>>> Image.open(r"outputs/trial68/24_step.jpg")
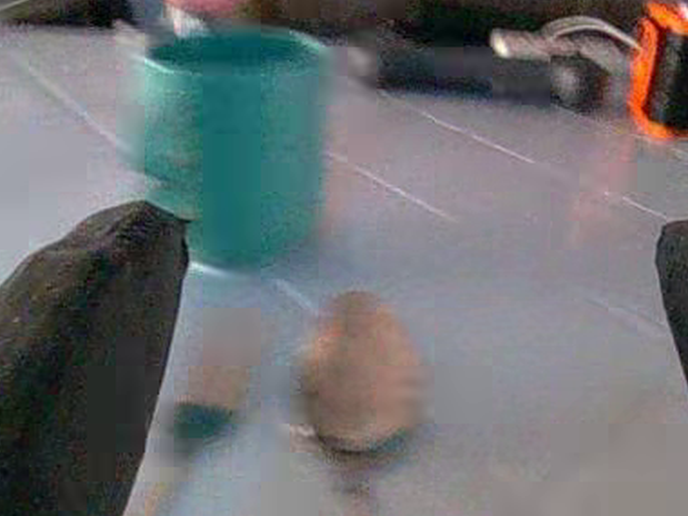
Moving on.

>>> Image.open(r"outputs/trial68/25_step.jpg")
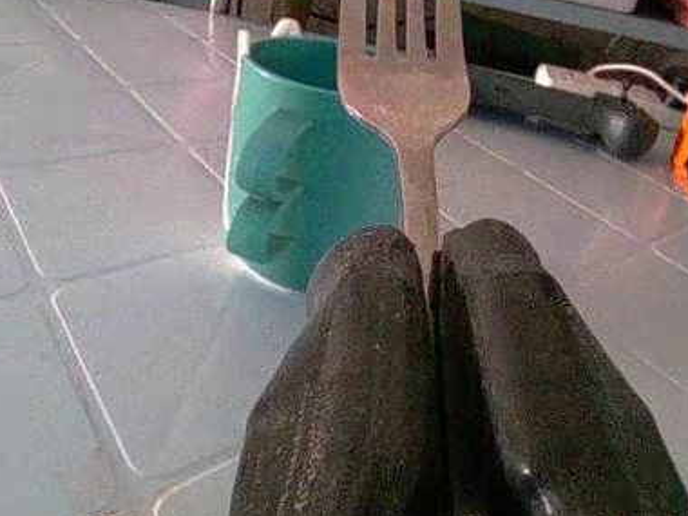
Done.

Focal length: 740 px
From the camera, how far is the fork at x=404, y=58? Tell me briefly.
I'd estimate 128 mm.

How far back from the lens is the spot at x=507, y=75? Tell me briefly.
I'd say 568 mm.

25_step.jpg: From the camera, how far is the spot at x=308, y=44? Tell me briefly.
It's about 315 mm away.

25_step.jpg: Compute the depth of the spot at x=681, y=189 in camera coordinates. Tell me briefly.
Maybe 530 mm.

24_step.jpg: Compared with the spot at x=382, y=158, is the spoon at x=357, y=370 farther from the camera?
no

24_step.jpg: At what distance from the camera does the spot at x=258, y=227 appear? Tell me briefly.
Approximately 312 mm.

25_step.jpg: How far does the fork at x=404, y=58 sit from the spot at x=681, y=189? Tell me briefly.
Around 469 mm, point to point.

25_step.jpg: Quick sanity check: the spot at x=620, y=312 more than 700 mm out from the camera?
no

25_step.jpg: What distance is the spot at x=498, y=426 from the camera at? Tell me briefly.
Depth: 63 mm.

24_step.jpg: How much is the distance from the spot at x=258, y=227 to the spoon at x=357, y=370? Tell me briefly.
Roughly 95 mm in a straight line.

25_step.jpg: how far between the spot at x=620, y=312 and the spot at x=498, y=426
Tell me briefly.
Straight line: 316 mm.

